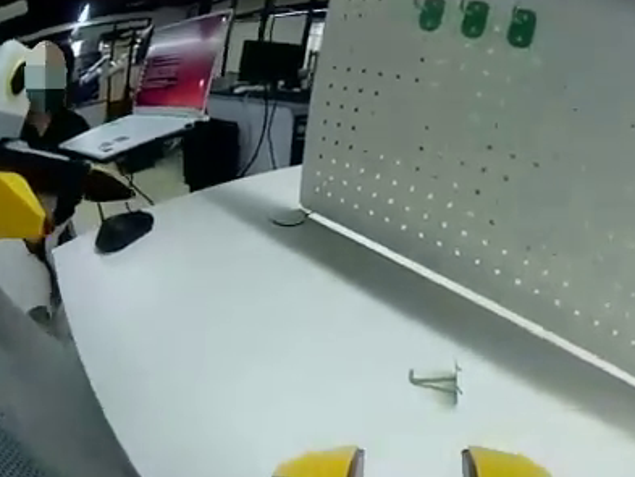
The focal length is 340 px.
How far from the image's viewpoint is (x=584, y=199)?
0.820 feet

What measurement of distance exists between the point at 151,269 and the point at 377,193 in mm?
305

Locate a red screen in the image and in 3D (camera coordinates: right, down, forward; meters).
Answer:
(178, 62), at (-0.356, -0.421, 0.694)

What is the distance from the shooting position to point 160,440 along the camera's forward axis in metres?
0.20

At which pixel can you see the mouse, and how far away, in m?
(121,227), 0.448 m

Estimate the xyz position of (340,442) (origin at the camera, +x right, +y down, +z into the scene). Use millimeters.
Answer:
(10, 144, 214)

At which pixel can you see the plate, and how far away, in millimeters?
[566, 167], 256 millimeters

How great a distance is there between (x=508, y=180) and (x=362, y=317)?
207 mm

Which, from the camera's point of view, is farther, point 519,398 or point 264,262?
point 264,262

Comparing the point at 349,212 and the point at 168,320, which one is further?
the point at 349,212

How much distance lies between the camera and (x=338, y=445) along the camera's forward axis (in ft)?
0.69

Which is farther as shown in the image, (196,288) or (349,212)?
(349,212)

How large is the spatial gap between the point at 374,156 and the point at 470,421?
1.057ft

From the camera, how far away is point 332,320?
0.33 meters

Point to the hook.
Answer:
(435, 379)

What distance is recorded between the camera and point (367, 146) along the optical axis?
0.42m

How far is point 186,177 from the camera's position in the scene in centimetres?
271.4

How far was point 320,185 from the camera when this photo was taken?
19.85 inches

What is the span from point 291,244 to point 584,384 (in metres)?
0.40

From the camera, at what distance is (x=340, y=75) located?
42.3cm

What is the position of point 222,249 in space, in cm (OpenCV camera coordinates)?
(-12.8, 1.2, 44.5)
